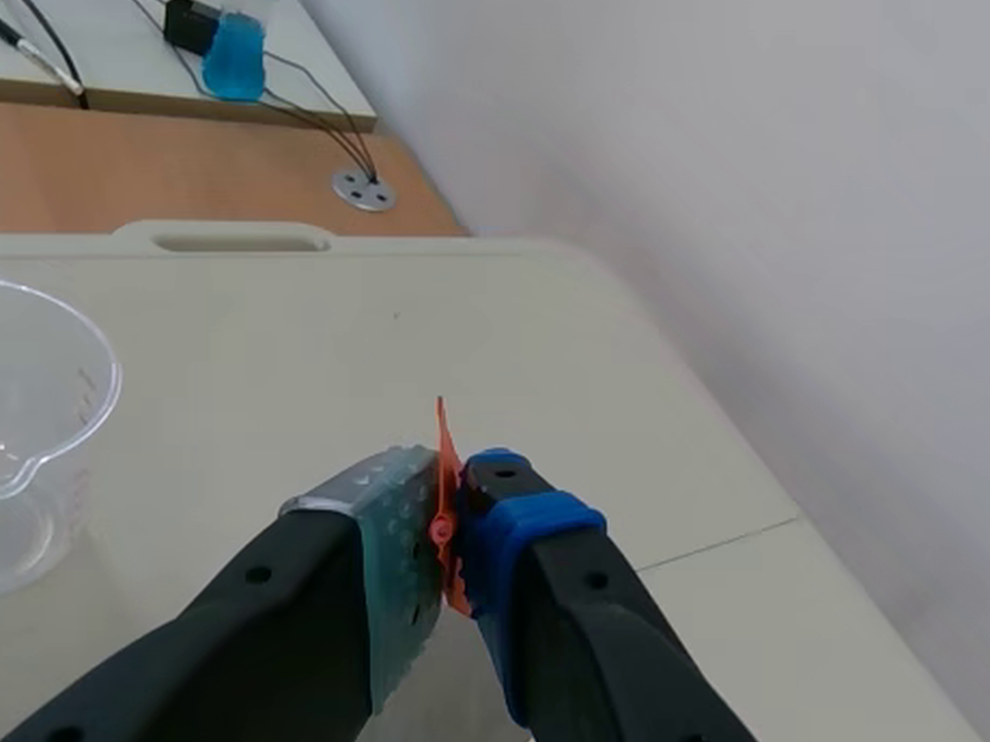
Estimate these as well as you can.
**Question:** Set the gripper width for the blue liquid located at column 235, row 78: how wide is it?
**Answer:** 6.2 cm.

**Question:** What's the range from the camera to the blue liquid located at column 235, row 78?
**Answer:** 94.3 cm.

